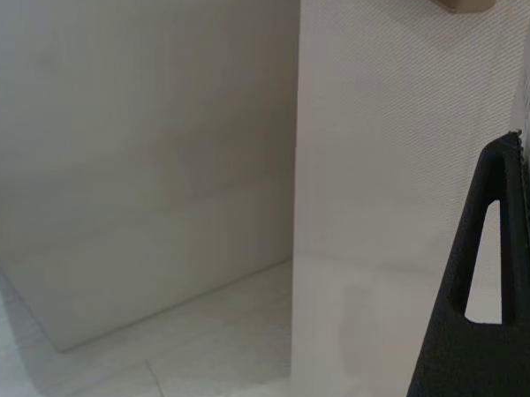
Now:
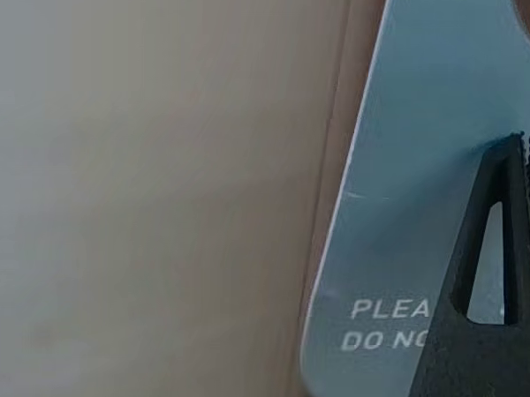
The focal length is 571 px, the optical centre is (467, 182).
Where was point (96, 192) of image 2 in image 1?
out of view
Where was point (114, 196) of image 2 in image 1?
out of view
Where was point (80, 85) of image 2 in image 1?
out of view
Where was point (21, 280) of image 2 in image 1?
[19, 5]
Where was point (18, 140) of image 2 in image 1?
out of view
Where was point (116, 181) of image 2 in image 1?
out of view
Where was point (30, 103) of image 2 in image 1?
out of view
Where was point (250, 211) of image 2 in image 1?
out of view
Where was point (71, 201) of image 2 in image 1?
out of view
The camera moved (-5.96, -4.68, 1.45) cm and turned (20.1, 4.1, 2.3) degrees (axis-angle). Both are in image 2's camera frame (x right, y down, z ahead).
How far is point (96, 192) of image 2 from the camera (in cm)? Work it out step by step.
Same point in image 1: out of view, so can't triangulate
Depth by eye ≈ 48.9 cm
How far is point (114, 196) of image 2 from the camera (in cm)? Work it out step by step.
Same point in image 1: out of view, so can't triangulate
Depth by eye ≈ 50.1 cm
